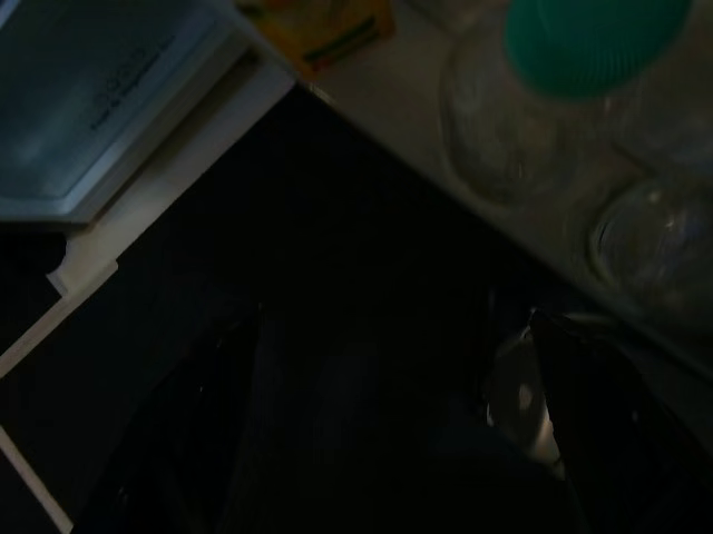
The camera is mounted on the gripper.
- sensor-to-point 176,496 distance: 6.6 centimeters.
- camera-to-point 240,95 distance: 33.8 centimeters.
- point 147,181 depth value: 35.9 centimeters.
